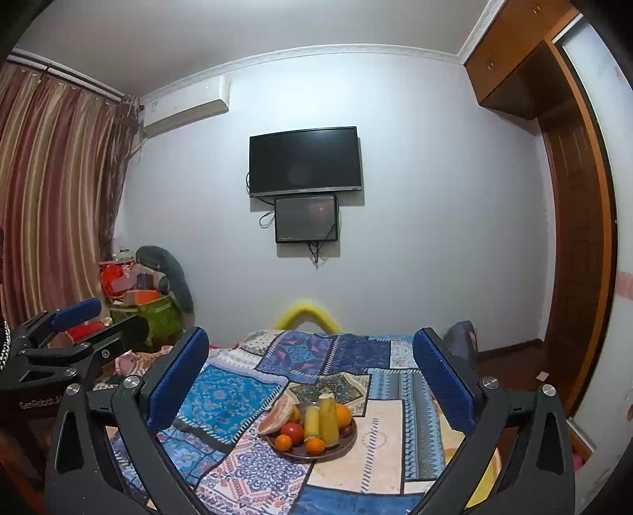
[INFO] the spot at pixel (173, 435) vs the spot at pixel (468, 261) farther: The spot at pixel (468, 261).
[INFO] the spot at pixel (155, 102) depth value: 1.51 metres.
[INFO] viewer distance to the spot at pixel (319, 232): 1.50 metres.
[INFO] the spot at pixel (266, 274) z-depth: 1.65 metres.
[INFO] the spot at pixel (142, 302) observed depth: 1.35 metres.
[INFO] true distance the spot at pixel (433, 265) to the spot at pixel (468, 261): 0.28 metres.
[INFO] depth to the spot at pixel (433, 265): 1.49 metres.
